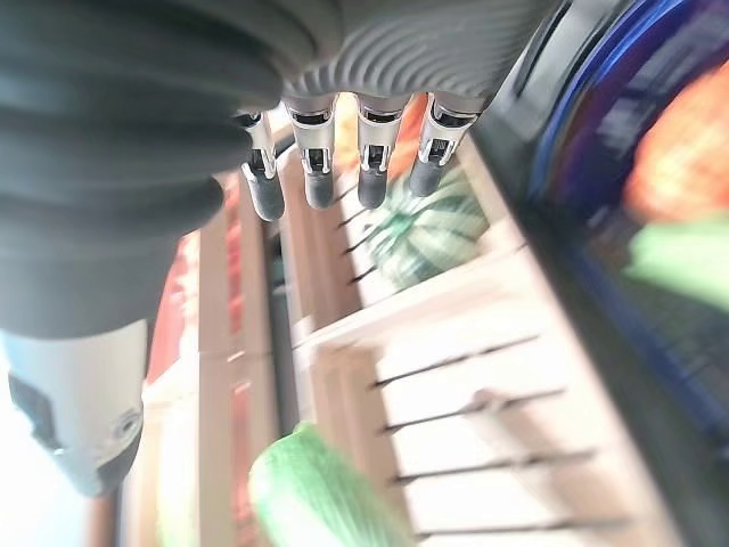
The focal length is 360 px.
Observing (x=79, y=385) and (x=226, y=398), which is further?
(x=226, y=398)

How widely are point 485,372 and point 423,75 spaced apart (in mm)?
474

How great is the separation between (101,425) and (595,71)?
52.0 cm

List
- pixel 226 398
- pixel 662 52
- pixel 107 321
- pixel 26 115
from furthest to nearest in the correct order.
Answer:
pixel 226 398 → pixel 662 52 → pixel 107 321 → pixel 26 115

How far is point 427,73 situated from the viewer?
0.081 m

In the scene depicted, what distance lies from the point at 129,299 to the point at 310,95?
0.063 meters

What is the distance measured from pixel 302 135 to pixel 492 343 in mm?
433

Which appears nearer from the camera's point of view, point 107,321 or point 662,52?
point 107,321

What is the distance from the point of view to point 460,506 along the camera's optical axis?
1.575 feet

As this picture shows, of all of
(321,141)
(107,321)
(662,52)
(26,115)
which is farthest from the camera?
(662,52)

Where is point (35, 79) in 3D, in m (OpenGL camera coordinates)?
(-0.036, 0.024, -0.041)

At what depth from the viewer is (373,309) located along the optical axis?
494 millimetres

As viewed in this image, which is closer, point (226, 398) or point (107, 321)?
point (107, 321)

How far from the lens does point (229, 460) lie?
498 millimetres

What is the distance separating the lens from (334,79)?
0.080m

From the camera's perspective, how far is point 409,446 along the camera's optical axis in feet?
1.797

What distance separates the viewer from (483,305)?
1.639 ft

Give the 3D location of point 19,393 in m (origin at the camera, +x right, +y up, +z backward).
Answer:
(-0.058, -0.018, -0.064)

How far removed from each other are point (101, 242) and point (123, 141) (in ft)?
0.051

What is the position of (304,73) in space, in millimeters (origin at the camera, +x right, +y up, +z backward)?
(-9, 46, -76)

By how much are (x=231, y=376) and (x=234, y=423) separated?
68mm

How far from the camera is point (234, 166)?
0.069m

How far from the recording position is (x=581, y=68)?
39.4cm
